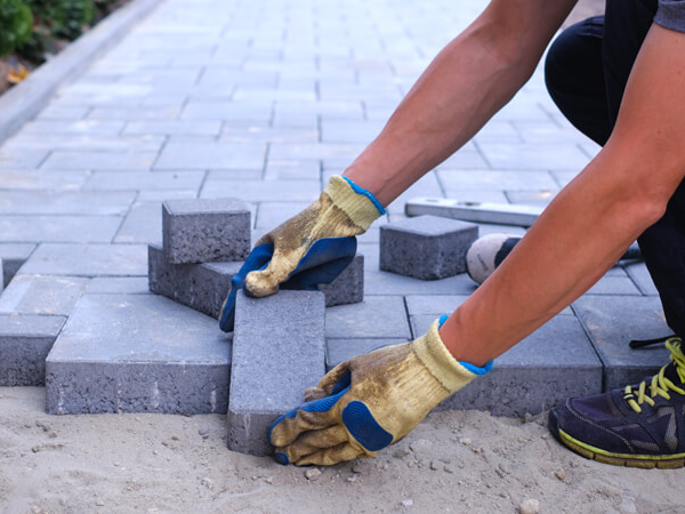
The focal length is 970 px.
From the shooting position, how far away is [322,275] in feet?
7.50

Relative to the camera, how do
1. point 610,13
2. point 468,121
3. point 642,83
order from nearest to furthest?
point 642,83, point 610,13, point 468,121

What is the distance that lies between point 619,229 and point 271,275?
83cm

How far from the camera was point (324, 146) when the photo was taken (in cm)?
438

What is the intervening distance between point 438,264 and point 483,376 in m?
0.62

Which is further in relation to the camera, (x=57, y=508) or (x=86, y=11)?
(x=86, y=11)

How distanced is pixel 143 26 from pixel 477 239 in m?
6.27

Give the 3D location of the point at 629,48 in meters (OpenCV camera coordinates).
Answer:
(0.52, -0.38, 1.77)

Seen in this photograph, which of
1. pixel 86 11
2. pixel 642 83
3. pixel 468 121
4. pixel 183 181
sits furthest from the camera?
pixel 86 11

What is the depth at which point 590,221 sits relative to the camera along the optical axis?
1.60 metres

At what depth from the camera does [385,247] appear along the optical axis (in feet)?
9.14

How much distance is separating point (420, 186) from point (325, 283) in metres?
1.56

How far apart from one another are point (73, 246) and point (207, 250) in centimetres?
81

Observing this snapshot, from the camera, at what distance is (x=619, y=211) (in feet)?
5.22

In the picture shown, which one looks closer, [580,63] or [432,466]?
[432,466]

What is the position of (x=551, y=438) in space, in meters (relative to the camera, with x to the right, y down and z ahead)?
(0.44, 0.38, 2.04)

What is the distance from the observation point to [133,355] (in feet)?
7.01

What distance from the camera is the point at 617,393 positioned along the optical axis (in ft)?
6.61

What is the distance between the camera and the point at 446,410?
2143mm

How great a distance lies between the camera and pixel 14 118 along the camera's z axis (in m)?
4.54

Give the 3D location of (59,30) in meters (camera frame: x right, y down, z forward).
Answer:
(-2.14, -1.72, 7.41)

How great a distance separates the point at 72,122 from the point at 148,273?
2456mm

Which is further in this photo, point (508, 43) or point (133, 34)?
point (133, 34)
